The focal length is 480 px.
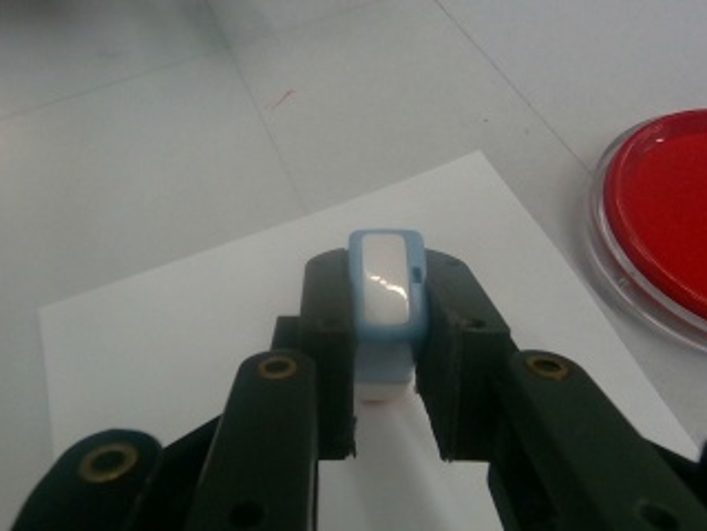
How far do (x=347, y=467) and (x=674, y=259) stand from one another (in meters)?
0.102

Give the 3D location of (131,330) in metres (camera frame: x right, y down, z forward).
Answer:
(-0.065, 0.019, 0.139)

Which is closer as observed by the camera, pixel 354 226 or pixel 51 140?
pixel 354 226

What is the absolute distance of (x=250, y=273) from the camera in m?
0.147

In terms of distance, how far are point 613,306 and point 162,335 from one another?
0.129 metres

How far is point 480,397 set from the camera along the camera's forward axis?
75 mm

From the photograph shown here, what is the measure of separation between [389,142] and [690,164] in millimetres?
92

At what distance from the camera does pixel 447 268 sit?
0.095 m

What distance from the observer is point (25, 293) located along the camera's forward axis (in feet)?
0.480

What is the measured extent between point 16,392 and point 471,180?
151mm

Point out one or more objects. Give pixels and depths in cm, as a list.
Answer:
- paper (237,332): 13.7 cm

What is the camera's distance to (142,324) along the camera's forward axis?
0.458 feet

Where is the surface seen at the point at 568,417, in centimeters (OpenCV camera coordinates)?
(2.7, 1.9, 6.0)

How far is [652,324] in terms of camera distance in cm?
13.4

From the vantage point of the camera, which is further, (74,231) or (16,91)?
(16,91)

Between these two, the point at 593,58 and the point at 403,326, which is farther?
the point at 593,58

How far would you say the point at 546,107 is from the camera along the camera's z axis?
0.177 m

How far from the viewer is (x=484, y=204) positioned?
0.513 feet
